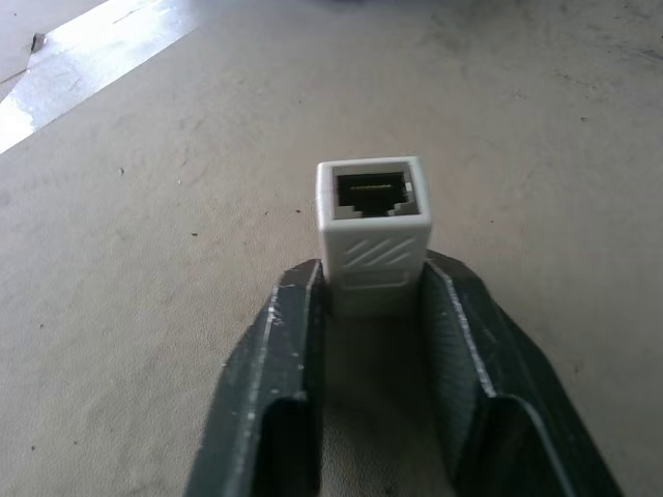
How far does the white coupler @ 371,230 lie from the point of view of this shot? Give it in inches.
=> 3.1 inches.
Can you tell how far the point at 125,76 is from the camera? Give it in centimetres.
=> 16.4 centimetres.
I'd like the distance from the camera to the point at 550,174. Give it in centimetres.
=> 12.0 centimetres.
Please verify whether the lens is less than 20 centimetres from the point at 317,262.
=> Yes.
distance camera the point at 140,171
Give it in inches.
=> 5.2 inches.
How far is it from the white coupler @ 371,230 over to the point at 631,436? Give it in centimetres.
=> 6.5 centimetres.
